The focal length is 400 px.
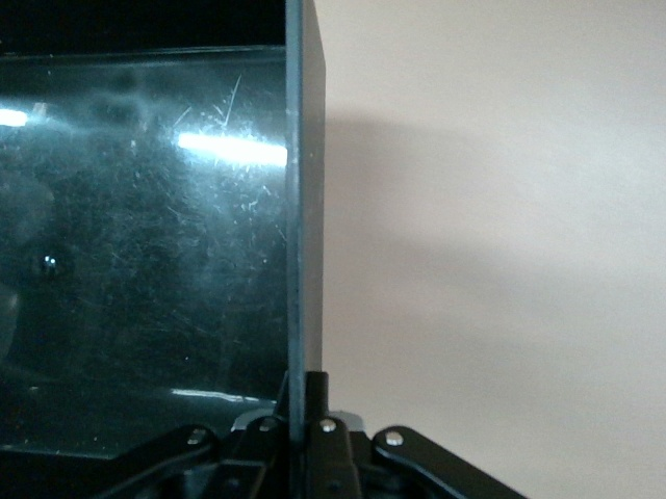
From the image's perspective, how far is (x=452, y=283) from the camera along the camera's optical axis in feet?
1.045

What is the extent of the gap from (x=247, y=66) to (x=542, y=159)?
0.739 feet

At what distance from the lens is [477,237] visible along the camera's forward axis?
1.021 feet

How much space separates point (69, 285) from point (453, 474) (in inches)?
8.38

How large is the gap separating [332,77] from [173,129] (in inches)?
5.22

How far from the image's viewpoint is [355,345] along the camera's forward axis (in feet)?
1.078

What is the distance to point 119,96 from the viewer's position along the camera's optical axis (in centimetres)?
20.1

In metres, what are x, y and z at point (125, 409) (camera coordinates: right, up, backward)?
(-0.116, -0.087, -0.220)

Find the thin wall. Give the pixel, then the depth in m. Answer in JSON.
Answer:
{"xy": [306, 208], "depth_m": 0.116}

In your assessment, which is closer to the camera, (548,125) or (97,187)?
(97,187)

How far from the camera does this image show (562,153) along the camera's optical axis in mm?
299

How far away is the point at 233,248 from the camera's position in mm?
206

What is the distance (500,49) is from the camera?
0.283 m

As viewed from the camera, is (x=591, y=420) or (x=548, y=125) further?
(x=591, y=420)

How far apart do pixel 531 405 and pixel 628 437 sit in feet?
0.307

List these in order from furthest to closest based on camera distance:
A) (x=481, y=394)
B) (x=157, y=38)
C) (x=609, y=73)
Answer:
(x=481, y=394) > (x=609, y=73) > (x=157, y=38)

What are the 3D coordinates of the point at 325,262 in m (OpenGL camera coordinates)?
(-0.008, -0.009, -0.314)

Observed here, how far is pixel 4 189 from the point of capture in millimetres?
211
